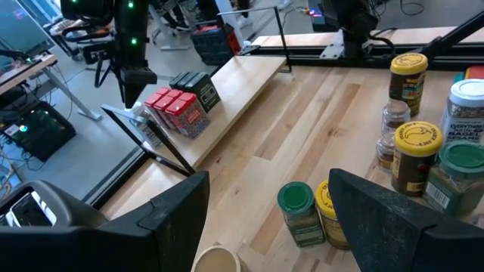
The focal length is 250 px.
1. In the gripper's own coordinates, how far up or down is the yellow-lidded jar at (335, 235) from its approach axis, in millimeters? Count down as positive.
164
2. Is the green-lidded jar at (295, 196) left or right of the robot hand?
right
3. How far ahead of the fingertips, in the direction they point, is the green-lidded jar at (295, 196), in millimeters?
158
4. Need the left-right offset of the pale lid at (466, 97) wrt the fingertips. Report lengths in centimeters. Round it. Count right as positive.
27
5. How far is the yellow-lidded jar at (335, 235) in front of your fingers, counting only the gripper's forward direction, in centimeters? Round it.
15
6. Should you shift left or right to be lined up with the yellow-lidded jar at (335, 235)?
right
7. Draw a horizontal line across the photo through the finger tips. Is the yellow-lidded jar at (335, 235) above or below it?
below
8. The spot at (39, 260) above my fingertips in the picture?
no
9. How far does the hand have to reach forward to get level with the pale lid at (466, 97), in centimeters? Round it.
21
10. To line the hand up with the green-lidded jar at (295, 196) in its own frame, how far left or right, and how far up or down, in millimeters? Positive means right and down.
[52, 112]
